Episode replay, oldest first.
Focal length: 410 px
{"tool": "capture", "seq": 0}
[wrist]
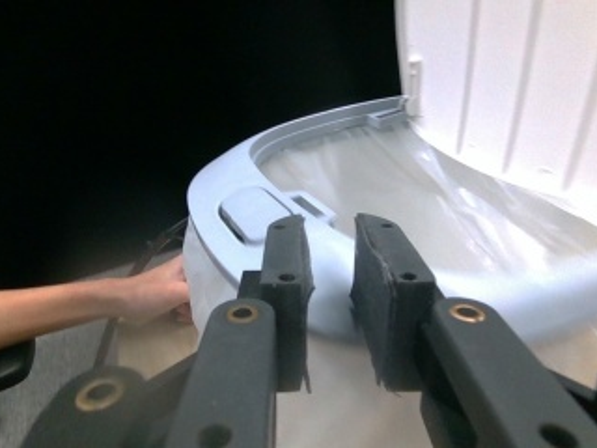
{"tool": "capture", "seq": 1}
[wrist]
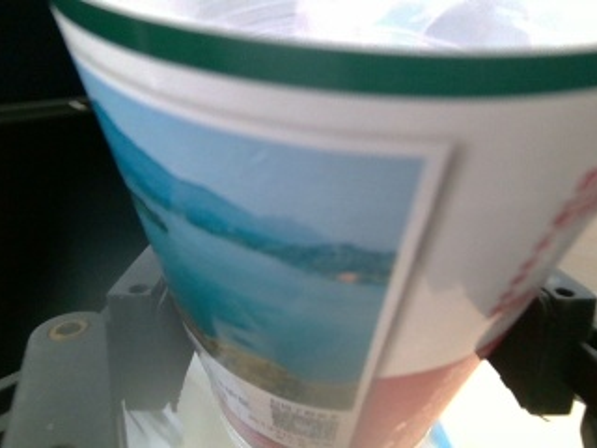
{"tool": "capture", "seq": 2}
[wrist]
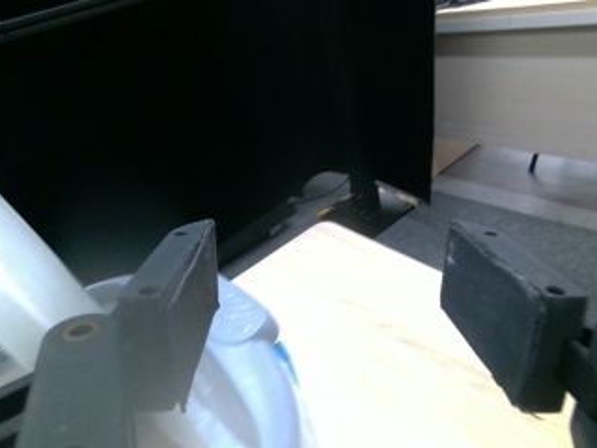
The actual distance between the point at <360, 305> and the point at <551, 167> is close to 169.2 cm.
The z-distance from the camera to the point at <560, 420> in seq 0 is 5.0 cm.
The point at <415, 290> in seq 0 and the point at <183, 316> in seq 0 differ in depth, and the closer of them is the point at <415, 290> in seq 0.
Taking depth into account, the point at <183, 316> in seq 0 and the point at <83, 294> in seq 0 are 10.8 cm apart.
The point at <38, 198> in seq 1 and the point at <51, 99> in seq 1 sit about 21.8 cm from each other.
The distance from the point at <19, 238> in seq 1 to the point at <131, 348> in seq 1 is 94.5 cm.
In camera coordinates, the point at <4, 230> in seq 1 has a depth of 81.7 cm.
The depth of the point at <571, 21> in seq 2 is 116.3 cm.
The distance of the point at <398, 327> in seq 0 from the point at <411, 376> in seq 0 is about 1.2 cm.
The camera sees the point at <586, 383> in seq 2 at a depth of 6.5 cm.
